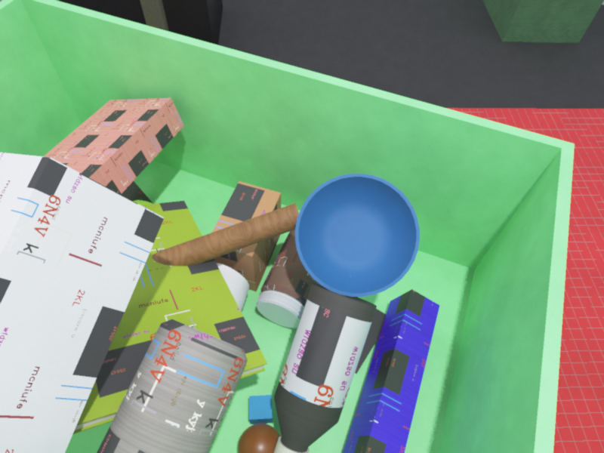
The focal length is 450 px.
Would you say the bottle at x=320, y=367 lies more than 34 inches from where the camera is? Reply YES or NO.
NO
Range to the spot at x=287, y=200 in inches? Reply in plain English.
The distance between the camera and the spot at x=287, y=200 comes out to 23.9 inches.
Depth estimate for the cube at x=260, y=409, please. I need it in inches. Reply in plain English.
Along the camera's viewing axis, the cube at x=260, y=409 is 17.6 inches out.
